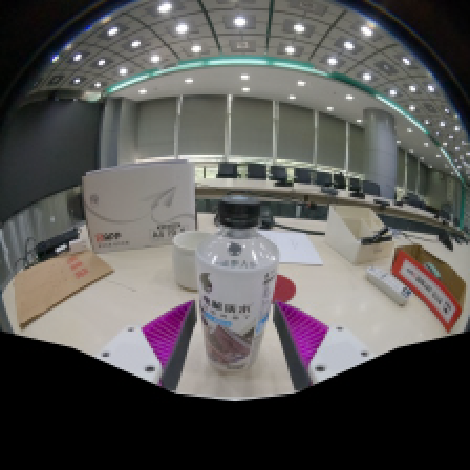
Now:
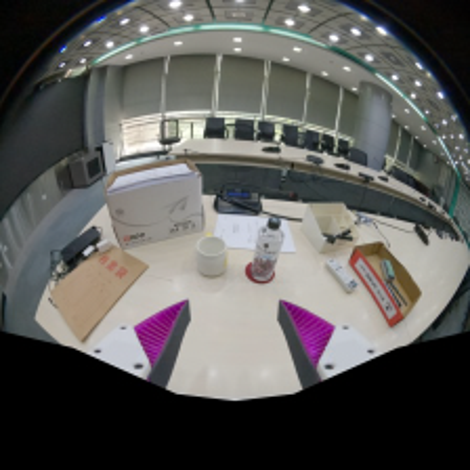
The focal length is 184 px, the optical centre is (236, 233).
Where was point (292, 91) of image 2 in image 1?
[301, 131]
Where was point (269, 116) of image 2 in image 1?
[281, 160]
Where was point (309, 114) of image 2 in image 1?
[319, 155]
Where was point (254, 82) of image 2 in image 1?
[264, 125]
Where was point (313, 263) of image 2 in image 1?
[349, 275]
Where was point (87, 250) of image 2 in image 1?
[59, 248]
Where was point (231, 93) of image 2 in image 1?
[243, 137]
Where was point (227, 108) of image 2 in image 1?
[240, 152]
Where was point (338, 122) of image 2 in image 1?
[348, 161]
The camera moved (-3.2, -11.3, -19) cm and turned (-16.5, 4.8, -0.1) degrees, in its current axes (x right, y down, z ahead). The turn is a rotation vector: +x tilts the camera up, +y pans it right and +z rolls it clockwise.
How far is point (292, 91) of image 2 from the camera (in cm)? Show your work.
In image 1: (301, 131)
Lens distortion: too large to triangulate
Estimated depth ≈ 392.8 cm
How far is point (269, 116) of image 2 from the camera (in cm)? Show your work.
In image 1: (281, 160)
Lens distortion: too large to triangulate
Estimated depth ≈ 441.6 cm
